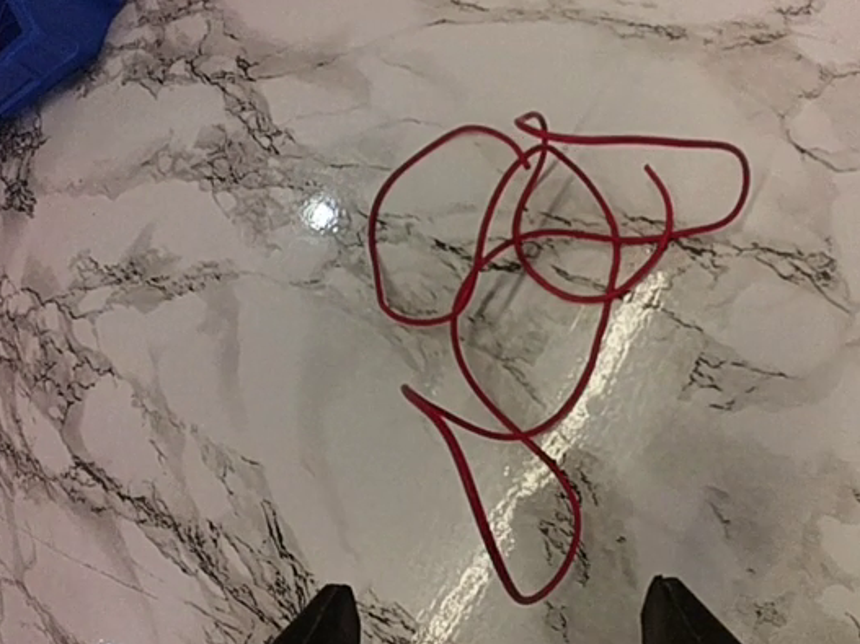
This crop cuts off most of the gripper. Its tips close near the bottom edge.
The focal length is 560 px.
Still short of the blue bin at (x=51, y=15) after the jaws advance 40 cm straight ahead? (yes/no)
no
Is the blue bin at (x=51, y=15) on the left or right of the gripper as seen in the photo?
left
quick one: wrist camera frame, up or down for the fingers to point at the blue bin at (x=51, y=15)
up
